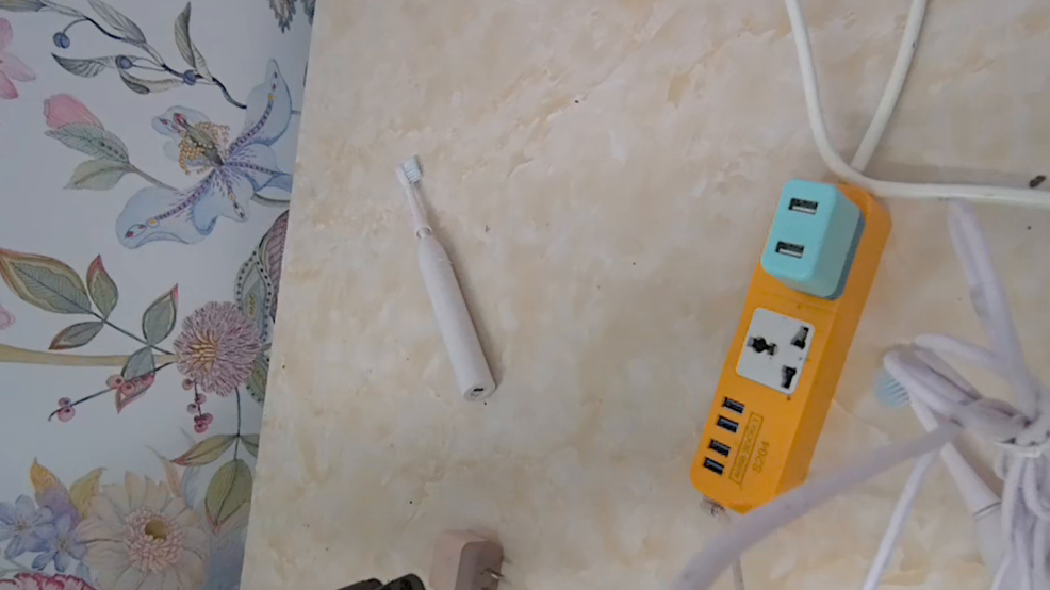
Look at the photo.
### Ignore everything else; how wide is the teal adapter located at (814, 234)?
approximately 3.8 centimeters

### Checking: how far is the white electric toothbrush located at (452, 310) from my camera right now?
approximately 52.7 centimeters

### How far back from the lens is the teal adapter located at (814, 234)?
approximately 30.3 centimeters

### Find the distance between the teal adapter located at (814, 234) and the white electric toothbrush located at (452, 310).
approximately 30.3 centimeters

